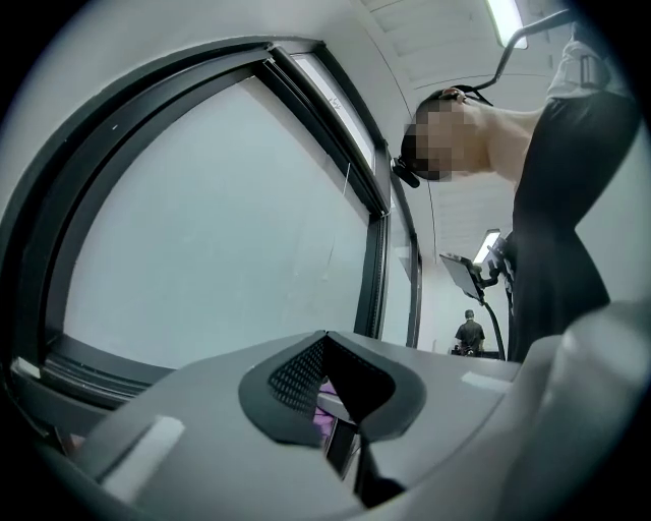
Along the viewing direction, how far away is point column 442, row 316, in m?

1.681

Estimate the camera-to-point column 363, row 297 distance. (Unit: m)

0.617

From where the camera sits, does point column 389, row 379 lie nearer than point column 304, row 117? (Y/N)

Y.

